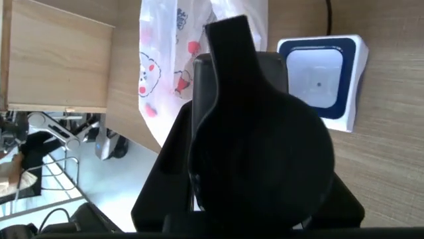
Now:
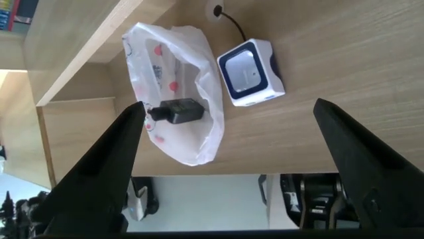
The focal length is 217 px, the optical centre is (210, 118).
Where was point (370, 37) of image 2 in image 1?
out of view
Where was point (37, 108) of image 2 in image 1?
[6, 0]
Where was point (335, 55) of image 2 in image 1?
out of view
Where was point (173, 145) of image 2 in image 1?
[165, 125]
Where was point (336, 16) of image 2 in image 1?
out of view
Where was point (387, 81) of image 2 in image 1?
out of view
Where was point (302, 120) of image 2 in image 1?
[358, 180]
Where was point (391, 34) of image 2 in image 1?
out of view
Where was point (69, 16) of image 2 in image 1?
out of view
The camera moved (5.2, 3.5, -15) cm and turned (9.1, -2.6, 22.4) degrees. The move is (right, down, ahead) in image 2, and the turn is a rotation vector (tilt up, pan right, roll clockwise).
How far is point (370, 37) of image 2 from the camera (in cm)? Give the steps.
Match in image 1: out of view, so can't triangulate
Depth by eye ≈ 32.3 cm
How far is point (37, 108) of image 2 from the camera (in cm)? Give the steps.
Match in image 1: (6, 0)
Lens distortion: small
Without the rotation = (6, 0) rotated by (-9.1, 2.6, -22.4) degrees = (11, 120)
Disparity in x = 11 − 37 = -26 px
Pixels from centre = 11 − 210 = -199 px
Depth = (focal length × move right − pixels from centre × move ahead) ÷ disparity = (217 × 5.2 − (-199) × (-15)) ÷ (-26) = (1128.4 − 2985) ÷ (-26) = -1856.6 ÷ (-26) = 71.4 cm
